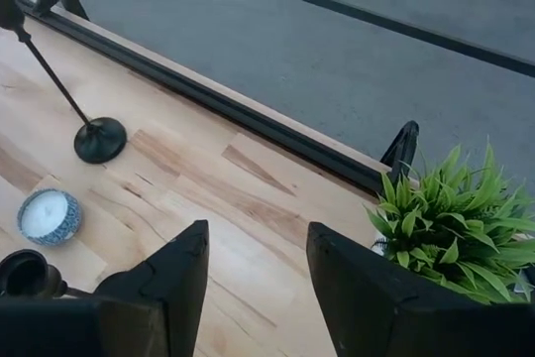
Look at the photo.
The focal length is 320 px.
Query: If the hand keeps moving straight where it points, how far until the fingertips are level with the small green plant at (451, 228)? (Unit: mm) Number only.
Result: 90
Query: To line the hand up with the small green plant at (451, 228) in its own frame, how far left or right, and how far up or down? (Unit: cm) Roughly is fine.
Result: right 14; down 5
